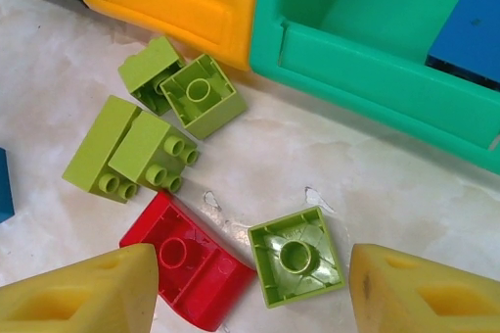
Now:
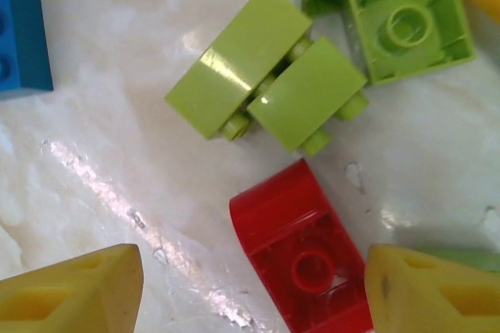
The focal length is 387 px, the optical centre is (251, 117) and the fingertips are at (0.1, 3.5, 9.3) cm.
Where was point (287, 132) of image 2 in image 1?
[132, 169]
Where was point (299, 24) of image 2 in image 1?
[130, 108]
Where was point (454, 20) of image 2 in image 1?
[220, 77]
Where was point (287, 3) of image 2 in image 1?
[122, 100]
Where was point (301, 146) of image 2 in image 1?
[143, 176]
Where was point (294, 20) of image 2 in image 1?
[127, 107]
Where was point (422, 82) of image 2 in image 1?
[237, 124]
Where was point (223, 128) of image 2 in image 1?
[99, 183]
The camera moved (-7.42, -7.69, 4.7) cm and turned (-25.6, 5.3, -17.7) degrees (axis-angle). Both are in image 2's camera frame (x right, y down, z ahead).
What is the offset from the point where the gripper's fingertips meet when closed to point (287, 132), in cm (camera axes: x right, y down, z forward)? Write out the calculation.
In image 1: (132, 169)
Lens distortion: small
Corrected for the turn = (132, 169) rotated by (25.6, -5.3, 17.7) degrees = (100, -57)
Disparity in y = -57 - 132 = -189 px
Pixels from centre = -57 - 117 = -174 px
Depth = (focal length × move down - pixels from centre × move ahead) / disparity = (387 × (-7.69) - (-174) × 4.7) / (-189) = (-2976.03 - (-817.8)) / (-189) = -2158.23 / (-189) = 11.4 cm
Right of the camera = (x - centre x) × depth / focal length = (287 - 251) × 11.4 / 387 = 1.1 cm
Down from the camera = (y - centre y) × depth / focal length = (132 - 117) × 11.4 / 387 = 0.4 cm
Offset = (right, down, depth) - fingertips = (1.1, 0.4, 11.4) - (0.1, 3.5, 9.3) = (1.0, -3.1, 2.1) cm
Between the fingers? no
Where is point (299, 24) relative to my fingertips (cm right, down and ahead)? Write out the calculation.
In image 1: (130, 108)
Lens distortion: small
Corrected for the turn = (130, 108) rotated by (25.6, -5.3, 17.7) degrees = (108, -133)
Disparity in x = 108 - 299 = -191 px
Pixels from centre = 108 - 251 = -143 px
Depth = (focal length × move right - pixels from centre × move ahead) / disparity = (387 × (-7.42) - (-143) × 4.7) / (-191) = (-2871.54 - (-672.1)) / (-191) = -2199.44 / (-191) = 11.5 cm
Right of the camera = (x - centre x) × depth / focal length = (299 - 251) × 11.5 / 387 = 1.4 cm
Down from the camera = (y - centre y) × depth / focal length = (24 - 117) × 11.5 / 387 = -2.8 cm
Offset = (right, down, depth) - fingertips = (1.4, -2.8, 11.5) - (0.1, 3.5, 9.3) = (1.3, -6.3, 2.2) cm
Between the fingers? no
